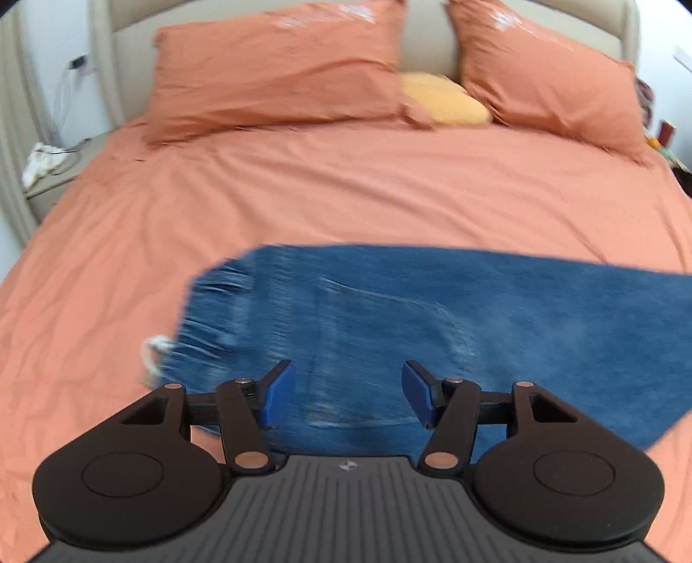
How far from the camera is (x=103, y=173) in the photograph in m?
0.594

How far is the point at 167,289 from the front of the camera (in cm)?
35.6

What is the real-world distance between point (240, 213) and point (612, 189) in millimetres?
754

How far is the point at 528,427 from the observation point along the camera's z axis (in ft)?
0.222

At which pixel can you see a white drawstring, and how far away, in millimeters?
(159, 340), 270 millimeters

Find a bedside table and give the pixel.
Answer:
(56, 169)

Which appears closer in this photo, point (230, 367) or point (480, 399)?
point (480, 399)

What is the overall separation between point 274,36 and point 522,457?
0.798m

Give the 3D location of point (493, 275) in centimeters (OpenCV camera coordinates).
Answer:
(16.3, -1.8, 33.0)

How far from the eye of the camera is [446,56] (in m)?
0.698

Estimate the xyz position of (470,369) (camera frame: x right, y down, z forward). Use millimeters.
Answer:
(110, 69, 264)

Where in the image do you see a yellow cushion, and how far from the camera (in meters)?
[446, 100], 0.633 meters

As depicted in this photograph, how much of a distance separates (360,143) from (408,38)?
44.8 centimetres

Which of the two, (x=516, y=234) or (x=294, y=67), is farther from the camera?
(x=294, y=67)

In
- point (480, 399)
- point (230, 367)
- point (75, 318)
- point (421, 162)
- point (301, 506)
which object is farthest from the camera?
point (421, 162)

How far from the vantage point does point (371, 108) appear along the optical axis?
0.609 m

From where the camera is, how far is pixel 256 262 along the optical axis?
29.7 cm

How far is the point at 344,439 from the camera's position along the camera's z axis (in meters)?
0.200

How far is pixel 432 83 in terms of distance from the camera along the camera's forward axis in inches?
26.20

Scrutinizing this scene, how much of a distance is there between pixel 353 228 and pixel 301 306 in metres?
0.174
